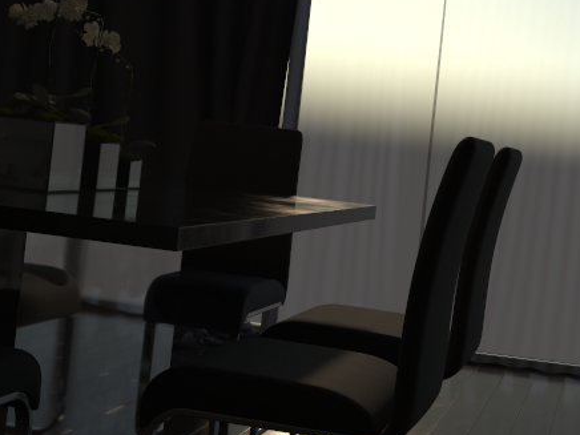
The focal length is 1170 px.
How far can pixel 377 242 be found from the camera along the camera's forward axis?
5414 millimetres

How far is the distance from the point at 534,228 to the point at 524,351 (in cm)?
57

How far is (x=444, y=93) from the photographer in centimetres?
534

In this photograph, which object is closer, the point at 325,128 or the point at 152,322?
the point at 152,322

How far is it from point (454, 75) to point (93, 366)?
299cm

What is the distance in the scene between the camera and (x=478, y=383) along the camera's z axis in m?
4.92

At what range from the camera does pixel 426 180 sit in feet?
17.6

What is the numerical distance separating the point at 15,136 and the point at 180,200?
0.42 metres

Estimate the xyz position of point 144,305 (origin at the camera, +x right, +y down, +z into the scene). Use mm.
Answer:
(-373, 224, 3059)

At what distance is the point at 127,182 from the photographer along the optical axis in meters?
2.95

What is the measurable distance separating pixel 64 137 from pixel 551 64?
3241mm

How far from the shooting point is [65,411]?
269 centimetres

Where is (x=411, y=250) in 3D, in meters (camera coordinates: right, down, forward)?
(0.56, 0.15, 5.40)

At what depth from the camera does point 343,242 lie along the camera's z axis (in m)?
5.49

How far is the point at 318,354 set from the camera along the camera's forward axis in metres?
2.44

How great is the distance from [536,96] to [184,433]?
2.50 metres

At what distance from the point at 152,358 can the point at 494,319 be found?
8.33 feet

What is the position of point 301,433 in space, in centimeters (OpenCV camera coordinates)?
(2, 39, 215)

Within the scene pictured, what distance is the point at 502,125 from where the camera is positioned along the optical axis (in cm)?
534
